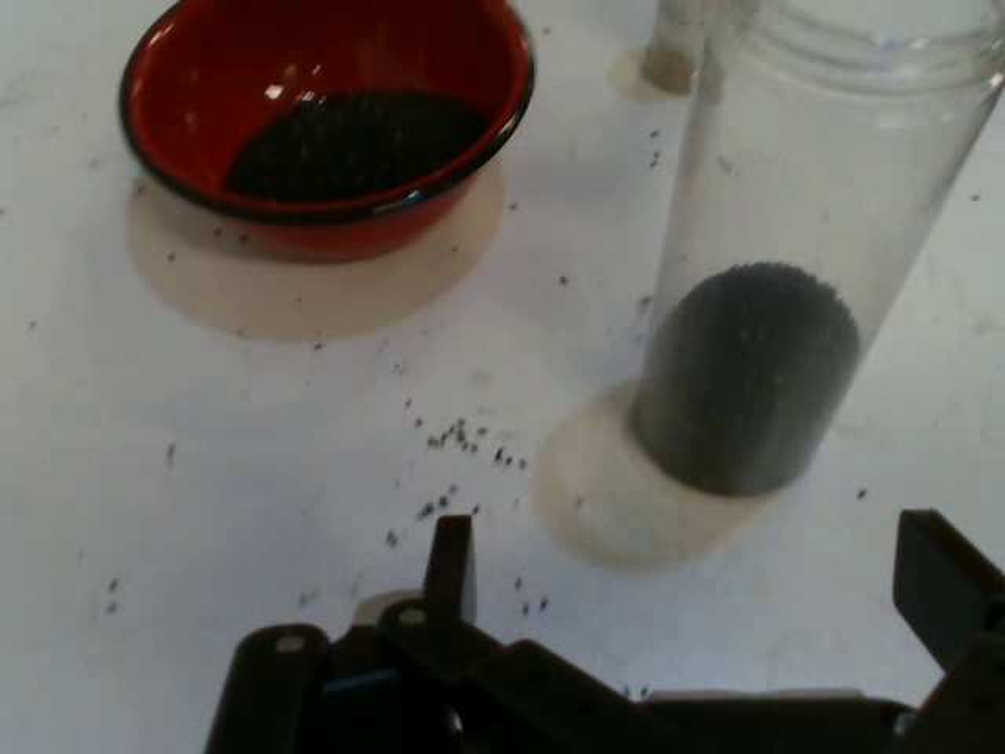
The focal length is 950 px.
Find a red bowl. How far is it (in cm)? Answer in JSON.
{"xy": [222, 66], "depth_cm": 39.9}
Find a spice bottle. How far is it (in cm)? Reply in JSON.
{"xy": [836, 126], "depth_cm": 18.8}
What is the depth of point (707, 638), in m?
0.29
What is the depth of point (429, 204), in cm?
33.1
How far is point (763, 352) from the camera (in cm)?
25.5
